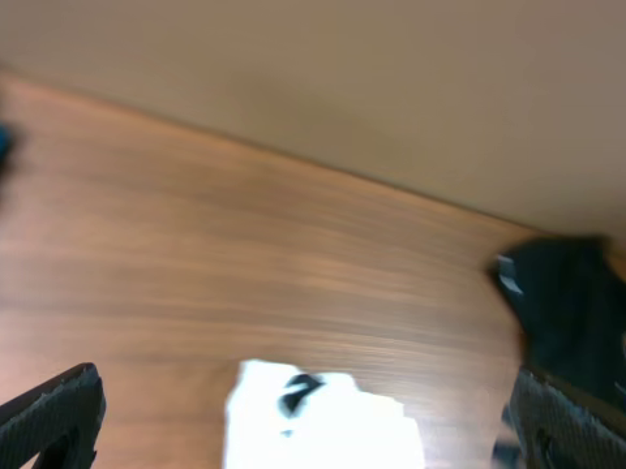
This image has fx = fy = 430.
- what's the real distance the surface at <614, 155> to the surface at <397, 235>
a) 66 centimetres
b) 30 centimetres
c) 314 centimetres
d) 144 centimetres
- b
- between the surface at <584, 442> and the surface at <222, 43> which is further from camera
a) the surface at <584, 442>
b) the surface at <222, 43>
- b
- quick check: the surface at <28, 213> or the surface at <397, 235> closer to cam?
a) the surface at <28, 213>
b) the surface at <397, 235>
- a
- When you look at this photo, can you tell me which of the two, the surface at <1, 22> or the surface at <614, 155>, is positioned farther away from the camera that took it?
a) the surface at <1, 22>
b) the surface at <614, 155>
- b
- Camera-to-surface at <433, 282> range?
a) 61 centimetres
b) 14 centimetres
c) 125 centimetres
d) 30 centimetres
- a
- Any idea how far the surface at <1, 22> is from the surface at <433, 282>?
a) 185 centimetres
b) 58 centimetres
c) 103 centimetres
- b
